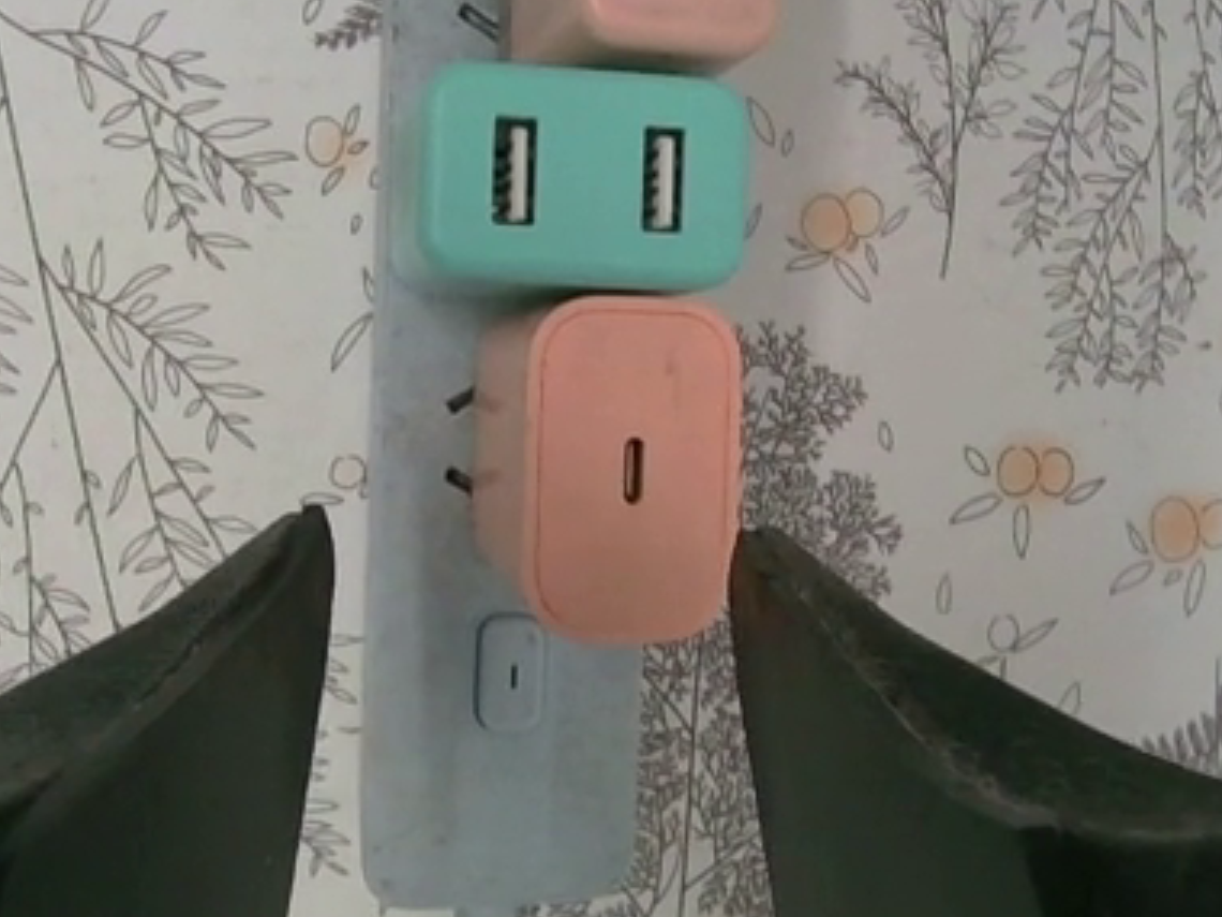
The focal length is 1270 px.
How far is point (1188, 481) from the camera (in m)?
0.251
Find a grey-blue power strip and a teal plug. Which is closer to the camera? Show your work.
Grey-blue power strip: at (506, 809), depth: about 19.7 cm
Teal plug: at (548, 175), depth: about 15.0 cm
Depths: 15.0 < 19.7
Closer: teal plug
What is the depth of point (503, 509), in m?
0.162
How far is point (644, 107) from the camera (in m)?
0.150
